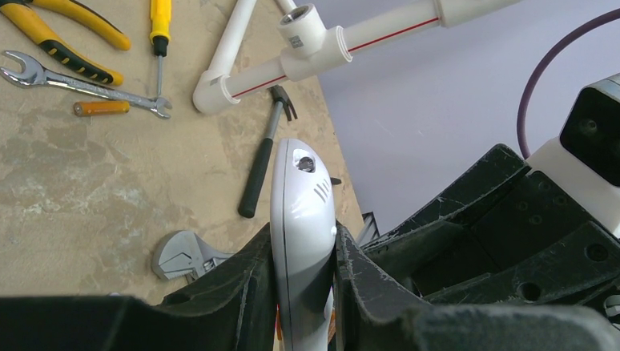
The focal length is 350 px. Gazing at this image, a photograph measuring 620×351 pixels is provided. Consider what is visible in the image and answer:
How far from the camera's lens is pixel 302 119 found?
637 mm

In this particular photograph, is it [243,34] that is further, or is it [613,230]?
[243,34]

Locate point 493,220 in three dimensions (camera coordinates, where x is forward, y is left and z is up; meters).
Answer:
(0.185, -0.102, -0.025)

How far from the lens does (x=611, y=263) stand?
0.455 feet

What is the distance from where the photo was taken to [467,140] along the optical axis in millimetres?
715

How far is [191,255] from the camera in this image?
12.51 inches

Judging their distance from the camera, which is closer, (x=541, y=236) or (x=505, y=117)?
(x=541, y=236)

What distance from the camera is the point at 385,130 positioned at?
779mm

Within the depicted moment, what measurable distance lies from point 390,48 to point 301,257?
28.28 inches

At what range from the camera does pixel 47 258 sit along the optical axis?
0.233m

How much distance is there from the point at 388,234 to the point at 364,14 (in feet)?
2.200

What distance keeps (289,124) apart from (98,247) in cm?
37.4

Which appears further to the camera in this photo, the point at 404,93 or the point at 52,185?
the point at 404,93

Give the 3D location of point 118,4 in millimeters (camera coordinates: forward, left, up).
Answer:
(335, 183, 164)

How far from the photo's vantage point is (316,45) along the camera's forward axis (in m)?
0.302

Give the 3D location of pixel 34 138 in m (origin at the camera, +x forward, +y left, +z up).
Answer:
(0.243, 0.189, 0.026)

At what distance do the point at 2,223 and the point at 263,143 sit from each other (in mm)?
305

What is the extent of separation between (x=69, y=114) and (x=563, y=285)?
1.089ft

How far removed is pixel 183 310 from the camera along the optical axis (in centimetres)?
6.2

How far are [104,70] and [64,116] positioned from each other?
0.164ft

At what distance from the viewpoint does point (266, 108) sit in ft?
1.739

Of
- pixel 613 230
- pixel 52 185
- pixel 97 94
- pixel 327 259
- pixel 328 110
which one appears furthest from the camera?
pixel 328 110

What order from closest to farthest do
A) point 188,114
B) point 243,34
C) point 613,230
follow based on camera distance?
point 613,230
point 188,114
point 243,34
